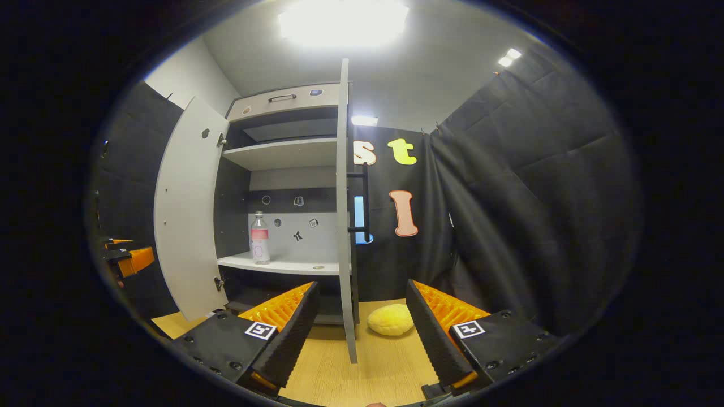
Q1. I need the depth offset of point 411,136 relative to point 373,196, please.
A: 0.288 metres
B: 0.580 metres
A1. A: 0.288 metres

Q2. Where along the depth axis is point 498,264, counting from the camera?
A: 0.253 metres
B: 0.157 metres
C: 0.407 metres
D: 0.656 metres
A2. D: 0.656 metres

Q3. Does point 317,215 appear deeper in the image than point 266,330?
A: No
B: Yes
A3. B: Yes

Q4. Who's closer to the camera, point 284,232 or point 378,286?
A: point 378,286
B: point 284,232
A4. B: point 284,232

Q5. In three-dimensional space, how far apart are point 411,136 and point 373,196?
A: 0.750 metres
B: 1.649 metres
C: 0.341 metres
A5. A: 0.750 metres

